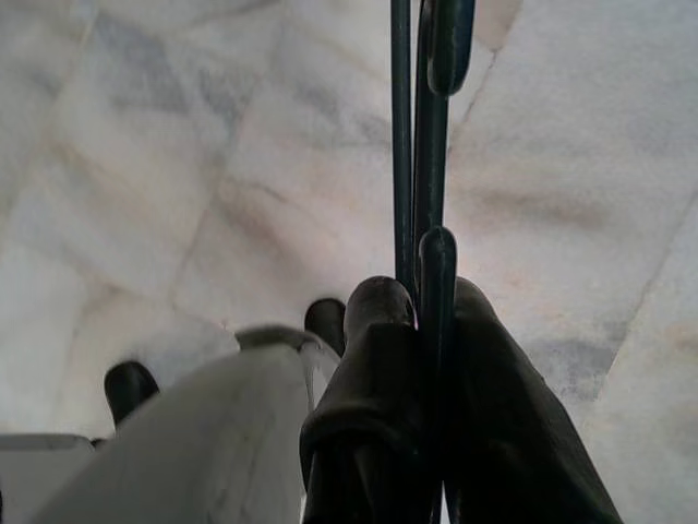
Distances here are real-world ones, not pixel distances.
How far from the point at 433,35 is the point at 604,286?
0.648 metres

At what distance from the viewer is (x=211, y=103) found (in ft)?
2.078

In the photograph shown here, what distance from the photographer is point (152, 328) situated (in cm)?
63.1

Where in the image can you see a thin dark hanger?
(420, 131)

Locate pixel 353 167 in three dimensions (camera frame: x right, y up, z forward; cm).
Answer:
(0.5, 12.5, 62.0)

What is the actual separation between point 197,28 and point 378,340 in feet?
2.301

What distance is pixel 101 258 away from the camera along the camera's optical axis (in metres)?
0.637

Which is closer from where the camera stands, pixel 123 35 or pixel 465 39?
pixel 465 39

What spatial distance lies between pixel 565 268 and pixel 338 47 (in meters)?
0.444

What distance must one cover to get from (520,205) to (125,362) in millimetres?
601

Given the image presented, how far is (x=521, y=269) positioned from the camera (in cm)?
61.5

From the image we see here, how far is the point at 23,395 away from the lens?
0.637 metres

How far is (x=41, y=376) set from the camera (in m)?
0.636

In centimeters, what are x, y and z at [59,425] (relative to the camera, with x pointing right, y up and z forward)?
(-42.0, -24.2, 63.3)

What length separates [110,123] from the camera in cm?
64.1

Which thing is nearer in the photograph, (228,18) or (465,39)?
(465,39)

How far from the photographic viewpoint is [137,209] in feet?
2.082
